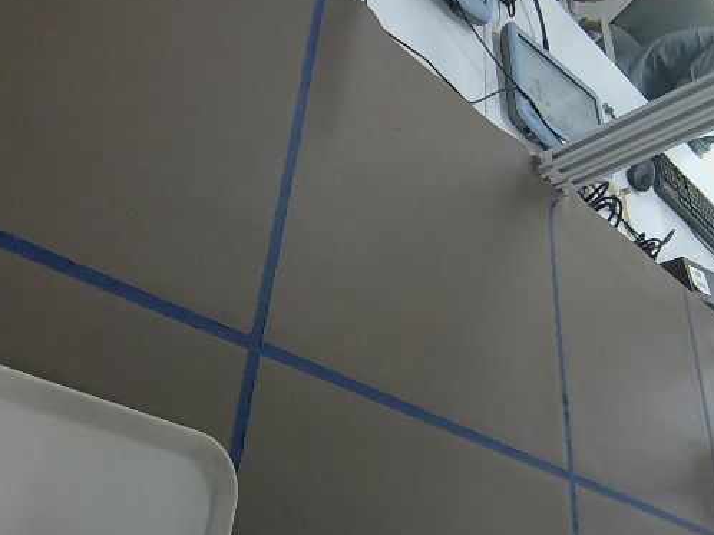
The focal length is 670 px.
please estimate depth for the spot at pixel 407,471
53.0cm
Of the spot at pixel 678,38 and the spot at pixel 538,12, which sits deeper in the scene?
the spot at pixel 678,38
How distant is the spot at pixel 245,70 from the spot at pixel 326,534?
36.0cm
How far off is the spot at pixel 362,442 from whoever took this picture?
50.6cm
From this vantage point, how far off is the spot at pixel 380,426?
52.4cm
